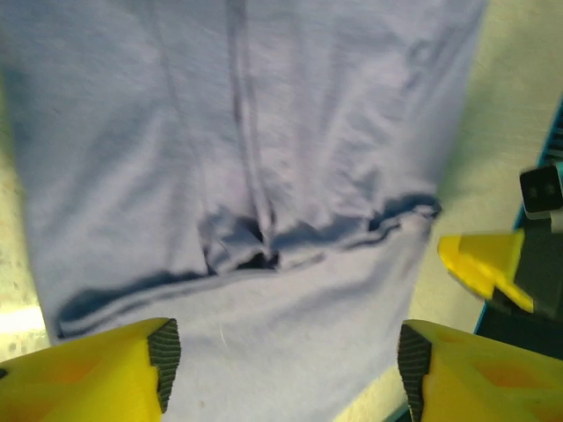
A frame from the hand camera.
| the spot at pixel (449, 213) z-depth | 376 mm |
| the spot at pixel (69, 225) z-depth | 132 mm |
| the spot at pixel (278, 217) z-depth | 205 mm |
